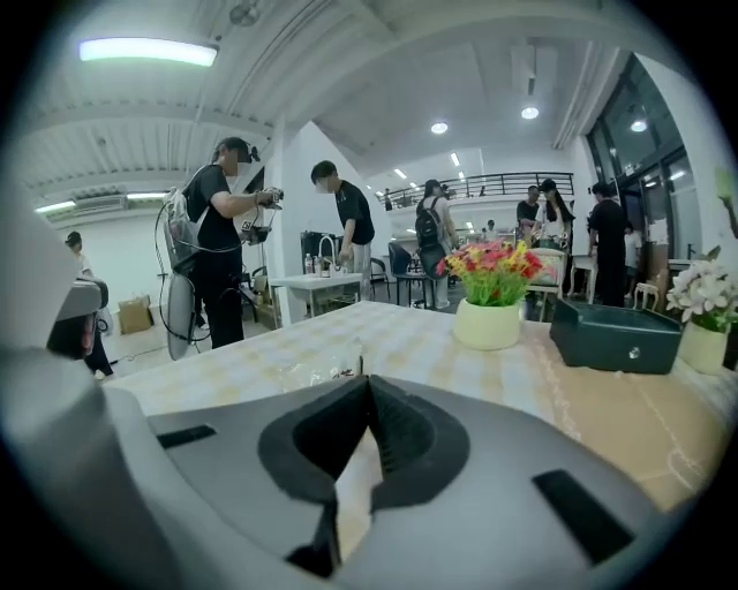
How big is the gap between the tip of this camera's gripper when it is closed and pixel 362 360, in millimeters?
216

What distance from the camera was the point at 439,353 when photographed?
307mm

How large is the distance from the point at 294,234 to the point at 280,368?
71.47 inches

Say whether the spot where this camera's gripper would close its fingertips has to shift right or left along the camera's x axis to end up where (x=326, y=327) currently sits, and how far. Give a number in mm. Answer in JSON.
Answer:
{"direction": "left", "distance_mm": 107}

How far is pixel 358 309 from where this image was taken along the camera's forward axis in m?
0.663

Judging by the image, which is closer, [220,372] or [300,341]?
[220,372]

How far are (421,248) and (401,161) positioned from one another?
6.574 meters

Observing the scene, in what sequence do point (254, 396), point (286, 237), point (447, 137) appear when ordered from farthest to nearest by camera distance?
1. point (447, 137)
2. point (286, 237)
3. point (254, 396)

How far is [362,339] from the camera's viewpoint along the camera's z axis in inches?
15.80

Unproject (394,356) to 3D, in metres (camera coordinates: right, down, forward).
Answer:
(0.054, 0.127, 0.315)

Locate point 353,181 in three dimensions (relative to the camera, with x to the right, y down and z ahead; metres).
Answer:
(-0.309, -2.533, 3.673)

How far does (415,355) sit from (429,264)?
173.4cm

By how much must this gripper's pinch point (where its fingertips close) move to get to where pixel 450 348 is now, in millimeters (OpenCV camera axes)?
(174, 65, 212)

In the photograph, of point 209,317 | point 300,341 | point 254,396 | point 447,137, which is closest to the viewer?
point 254,396

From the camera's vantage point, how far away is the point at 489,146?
4.211 metres

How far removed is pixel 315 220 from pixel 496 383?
287.2cm

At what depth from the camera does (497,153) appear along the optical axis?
413.9 centimetres

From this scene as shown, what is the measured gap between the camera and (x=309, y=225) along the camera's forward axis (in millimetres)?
2475

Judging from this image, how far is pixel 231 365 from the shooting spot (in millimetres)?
277

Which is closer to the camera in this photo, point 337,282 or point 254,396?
point 254,396

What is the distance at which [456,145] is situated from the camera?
4.746 meters

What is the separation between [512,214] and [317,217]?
5.993 metres

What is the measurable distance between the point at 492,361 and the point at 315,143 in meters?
3.877

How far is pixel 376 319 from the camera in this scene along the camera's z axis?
527 mm

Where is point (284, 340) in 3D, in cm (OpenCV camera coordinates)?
(-20.7, 12.8, 40.4)

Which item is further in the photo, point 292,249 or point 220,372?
point 292,249

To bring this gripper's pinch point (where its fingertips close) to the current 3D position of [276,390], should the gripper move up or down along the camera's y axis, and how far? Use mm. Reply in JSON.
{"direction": "down", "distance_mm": 100}
